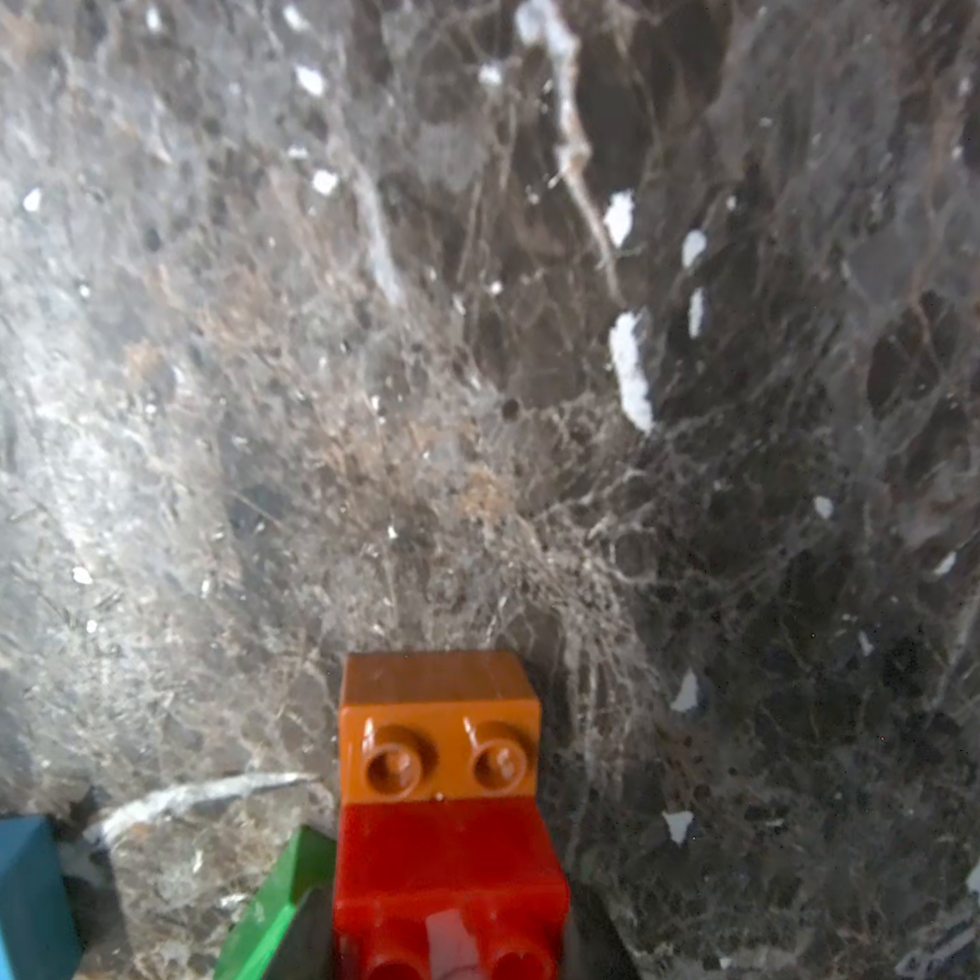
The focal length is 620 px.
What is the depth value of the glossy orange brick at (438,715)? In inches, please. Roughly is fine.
About 4 in
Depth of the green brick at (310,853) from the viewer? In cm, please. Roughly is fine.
About 12 cm
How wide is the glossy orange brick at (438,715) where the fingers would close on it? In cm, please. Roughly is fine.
About 3 cm
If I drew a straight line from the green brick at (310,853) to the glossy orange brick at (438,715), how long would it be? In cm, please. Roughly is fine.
About 4 cm
